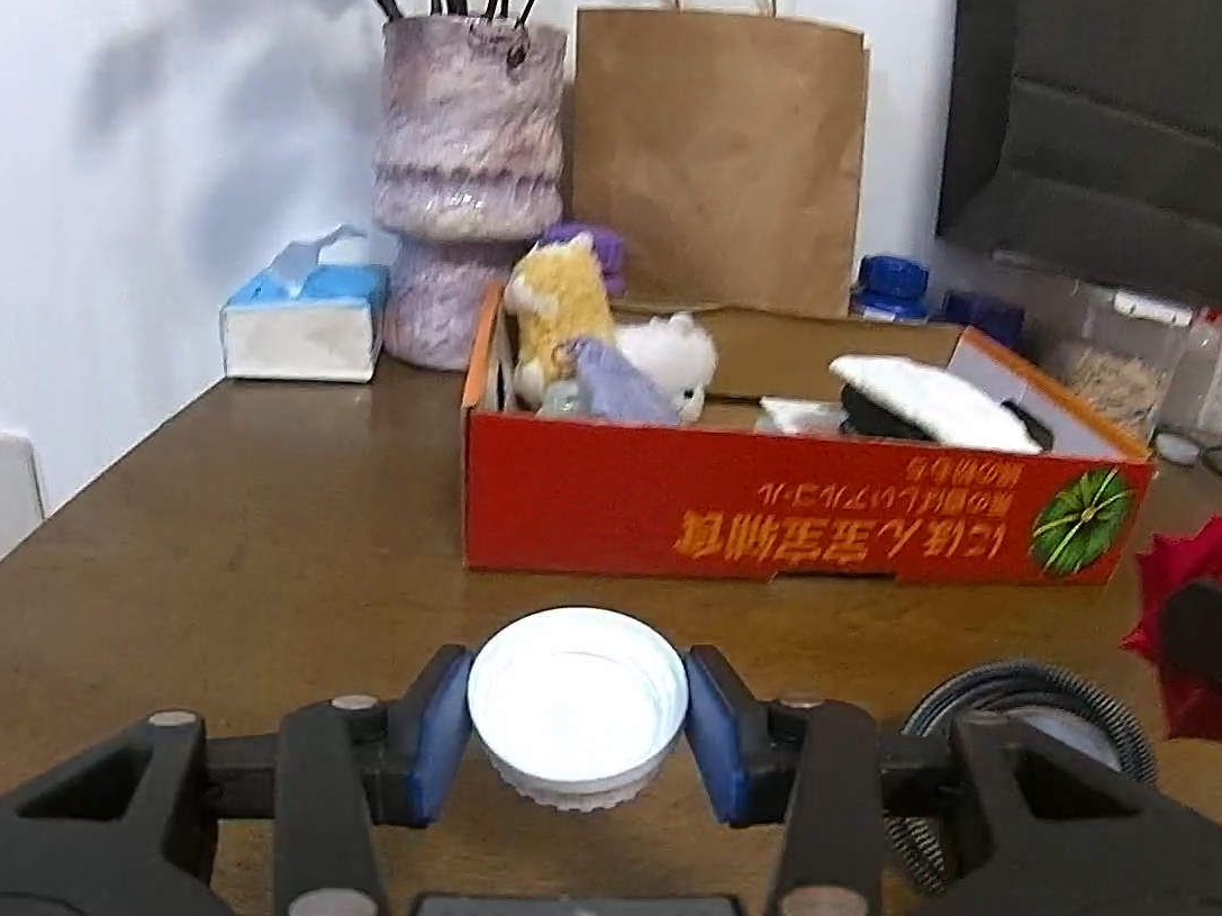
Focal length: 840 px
Operator: With the camera at the origin and axes x right, y down, z forward, what are the coordinates of the small white ribbed plastic cup in cm?
Robot: [0.4, 3.4, 13.7]
